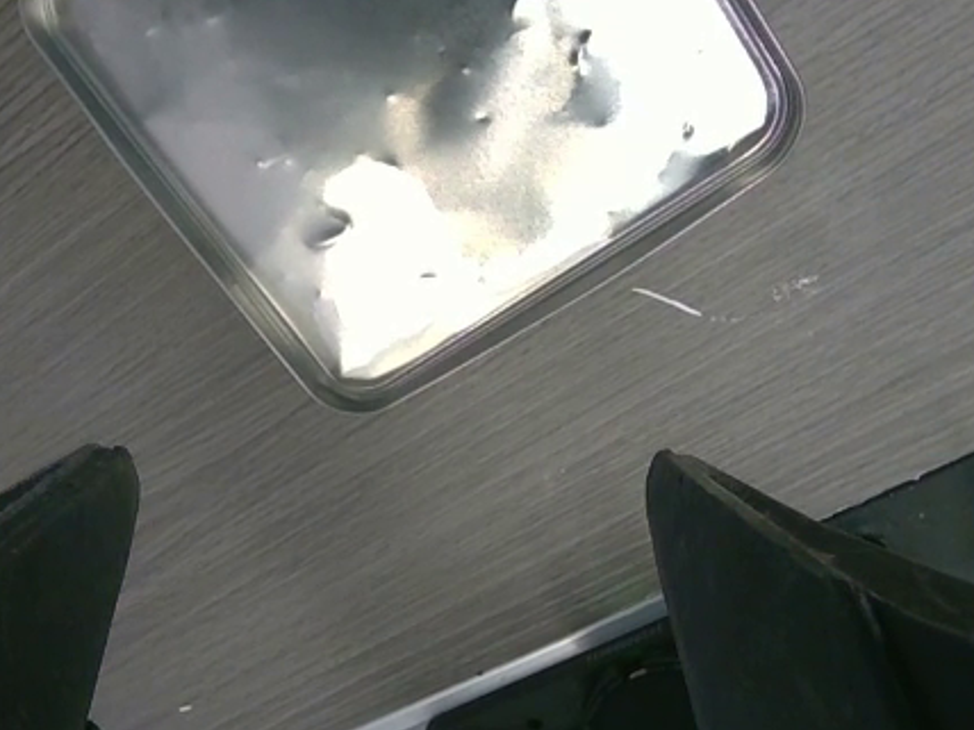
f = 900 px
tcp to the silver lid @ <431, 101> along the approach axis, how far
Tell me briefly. 16 cm forward.
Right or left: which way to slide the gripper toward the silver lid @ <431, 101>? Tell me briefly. From what I can see, right.
